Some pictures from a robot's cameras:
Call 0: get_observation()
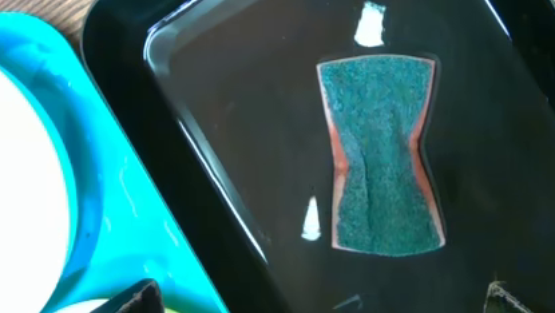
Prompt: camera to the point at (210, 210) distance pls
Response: 23.1 centimetres

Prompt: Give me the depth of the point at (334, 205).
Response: 22.4 centimetres

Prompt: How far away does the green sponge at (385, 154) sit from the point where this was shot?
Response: 21.0 centimetres

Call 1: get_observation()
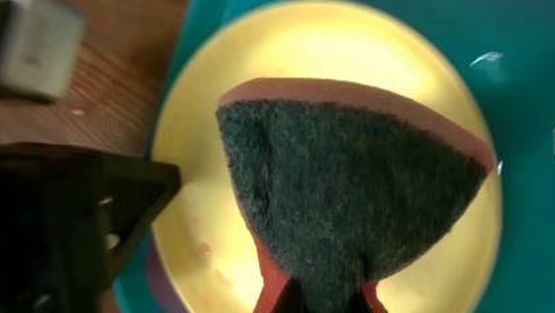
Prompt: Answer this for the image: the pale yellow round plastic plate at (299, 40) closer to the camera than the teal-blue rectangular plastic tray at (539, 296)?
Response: no

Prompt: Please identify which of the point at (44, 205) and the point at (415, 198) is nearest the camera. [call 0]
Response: the point at (415, 198)

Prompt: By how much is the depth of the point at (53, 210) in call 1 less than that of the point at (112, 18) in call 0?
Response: 6.1 centimetres

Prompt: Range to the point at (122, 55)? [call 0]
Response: 23.2 centimetres

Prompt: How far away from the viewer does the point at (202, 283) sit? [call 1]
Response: 26.0 centimetres

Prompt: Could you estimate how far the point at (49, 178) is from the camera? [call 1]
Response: 15.8 centimetres

